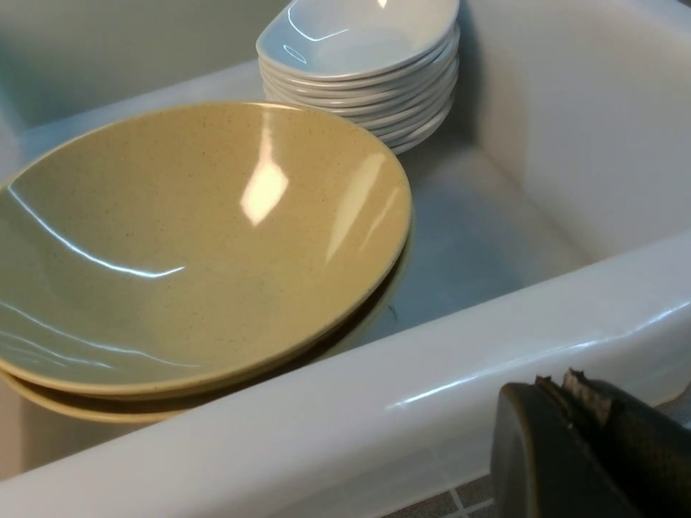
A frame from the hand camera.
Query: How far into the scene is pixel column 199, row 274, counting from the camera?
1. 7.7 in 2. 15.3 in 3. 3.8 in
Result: 2.
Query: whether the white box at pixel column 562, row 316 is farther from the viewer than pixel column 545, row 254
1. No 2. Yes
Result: 1.
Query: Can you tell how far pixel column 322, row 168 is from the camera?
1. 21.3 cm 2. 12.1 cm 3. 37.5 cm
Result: 3.
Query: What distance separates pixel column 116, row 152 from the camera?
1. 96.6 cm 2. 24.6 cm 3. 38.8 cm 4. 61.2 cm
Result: 3.
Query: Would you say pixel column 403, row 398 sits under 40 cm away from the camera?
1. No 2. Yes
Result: 2.
